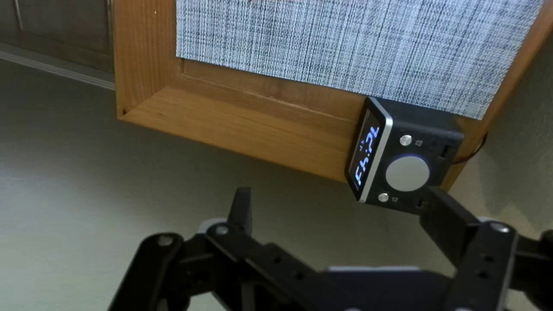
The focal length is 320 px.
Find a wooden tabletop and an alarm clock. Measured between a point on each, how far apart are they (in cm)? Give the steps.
Wooden tabletop: at (242, 125), depth ≈ 37.5 cm
Alarm clock: at (406, 160), depth ≈ 28.8 cm
Difference in the image plane ≈ 16.4 cm
Depth difference = 37.5 - 28.8 = 8.7 cm
Straight-line distance = √(difference in the image plane² + depth difference²) = √(16.4² + 8.7²) = 18.6 cm
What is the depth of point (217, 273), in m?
0.116
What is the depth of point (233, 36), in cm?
32.3
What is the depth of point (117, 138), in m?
0.760
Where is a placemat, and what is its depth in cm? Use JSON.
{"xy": [345, 48], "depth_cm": 31.2}
